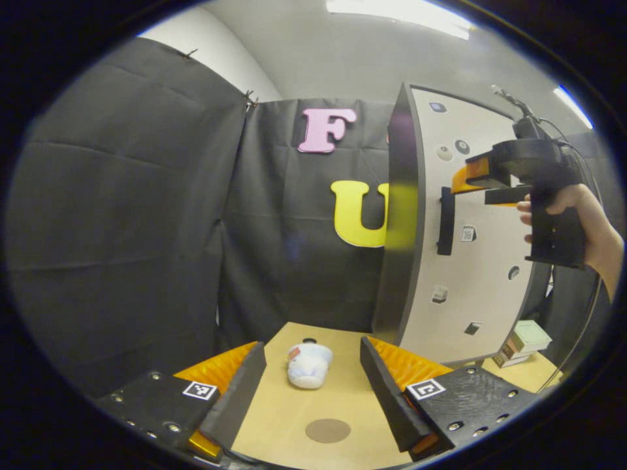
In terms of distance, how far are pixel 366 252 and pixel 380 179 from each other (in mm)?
392

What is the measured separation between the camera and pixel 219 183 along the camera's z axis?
0.906 metres

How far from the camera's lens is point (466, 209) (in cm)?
35.6

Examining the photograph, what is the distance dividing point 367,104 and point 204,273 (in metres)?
1.331

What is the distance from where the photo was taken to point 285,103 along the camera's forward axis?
39.67 inches

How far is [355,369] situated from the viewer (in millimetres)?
561

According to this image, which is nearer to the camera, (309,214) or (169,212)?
(169,212)

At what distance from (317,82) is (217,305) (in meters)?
3.007

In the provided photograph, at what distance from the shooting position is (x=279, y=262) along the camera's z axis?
93.4cm

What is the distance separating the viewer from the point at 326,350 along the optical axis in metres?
0.544

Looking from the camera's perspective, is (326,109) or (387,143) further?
(326,109)

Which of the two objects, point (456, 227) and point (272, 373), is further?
point (272, 373)

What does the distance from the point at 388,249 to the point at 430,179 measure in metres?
0.351

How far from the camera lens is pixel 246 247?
3.074ft

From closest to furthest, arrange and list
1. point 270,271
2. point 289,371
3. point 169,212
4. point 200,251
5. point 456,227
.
point 456,227, point 289,371, point 169,212, point 200,251, point 270,271

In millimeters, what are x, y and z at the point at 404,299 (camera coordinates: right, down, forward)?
(200, 161, 407)

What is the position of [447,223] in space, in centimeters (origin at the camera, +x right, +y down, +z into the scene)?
(26.6, -2.7, 35.3)

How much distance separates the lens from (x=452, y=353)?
36.6 centimetres

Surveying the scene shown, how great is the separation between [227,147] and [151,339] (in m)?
1.072

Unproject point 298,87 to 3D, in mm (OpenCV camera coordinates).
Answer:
(-195, -2293, 2166)

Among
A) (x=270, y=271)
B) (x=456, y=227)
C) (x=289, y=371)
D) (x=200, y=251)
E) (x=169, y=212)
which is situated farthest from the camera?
(x=270, y=271)

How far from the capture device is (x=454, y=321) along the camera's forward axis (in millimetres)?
366

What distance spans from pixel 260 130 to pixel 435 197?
99.8 cm
